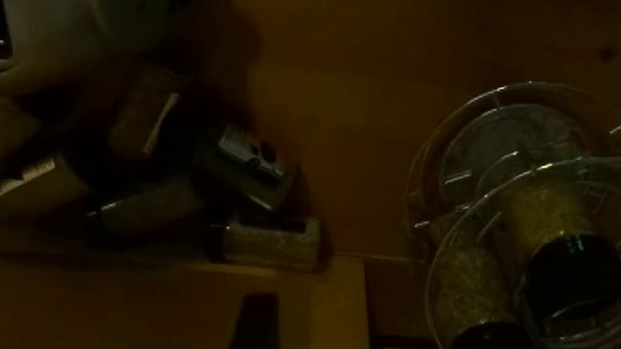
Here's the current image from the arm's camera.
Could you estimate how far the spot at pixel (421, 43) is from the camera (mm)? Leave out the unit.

521

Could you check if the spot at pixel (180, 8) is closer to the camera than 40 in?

yes

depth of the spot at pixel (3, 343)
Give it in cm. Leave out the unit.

47.7

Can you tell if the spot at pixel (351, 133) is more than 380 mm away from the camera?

yes

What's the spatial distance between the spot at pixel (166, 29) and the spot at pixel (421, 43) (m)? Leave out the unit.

0.189

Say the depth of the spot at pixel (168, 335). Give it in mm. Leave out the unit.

498

